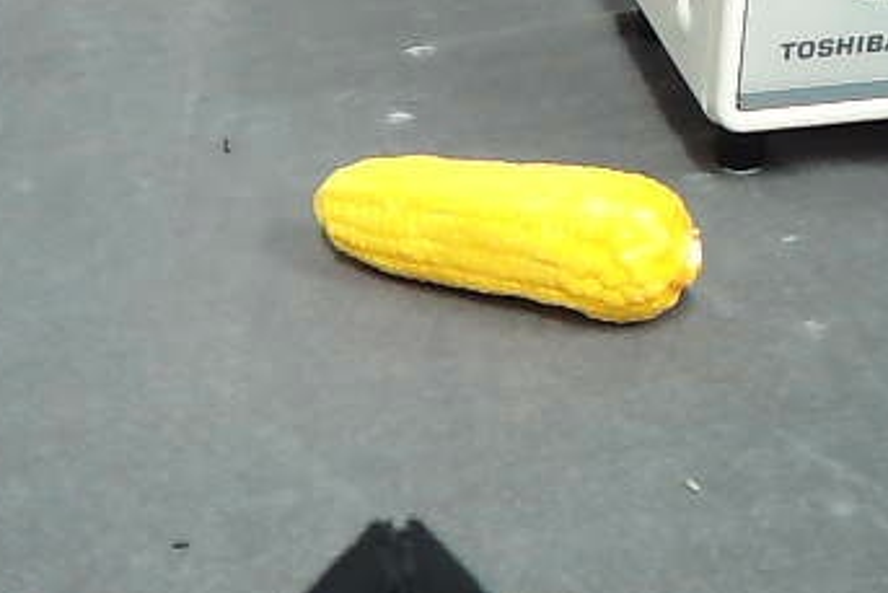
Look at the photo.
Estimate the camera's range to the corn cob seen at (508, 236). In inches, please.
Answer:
about 14.1 in
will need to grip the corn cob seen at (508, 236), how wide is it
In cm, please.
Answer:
about 4.2 cm
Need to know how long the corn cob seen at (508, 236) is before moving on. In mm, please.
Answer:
about 132 mm
